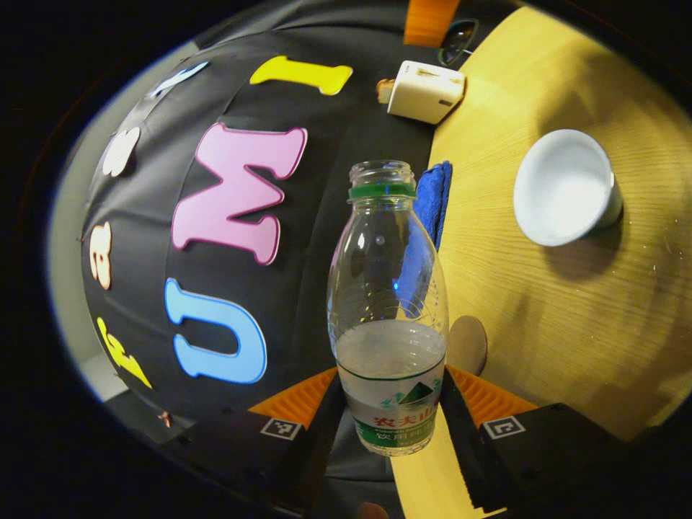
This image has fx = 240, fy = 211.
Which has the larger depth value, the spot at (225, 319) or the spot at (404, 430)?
The spot at (225, 319).

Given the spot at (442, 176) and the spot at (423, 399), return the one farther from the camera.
The spot at (442, 176).

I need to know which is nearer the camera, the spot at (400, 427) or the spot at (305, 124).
The spot at (400, 427).

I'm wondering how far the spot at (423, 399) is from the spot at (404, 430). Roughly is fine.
3 cm.

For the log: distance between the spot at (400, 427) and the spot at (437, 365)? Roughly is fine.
5 cm.

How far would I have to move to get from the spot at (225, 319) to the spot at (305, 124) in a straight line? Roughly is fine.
58 cm.

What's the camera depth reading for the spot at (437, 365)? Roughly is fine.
9 cm.

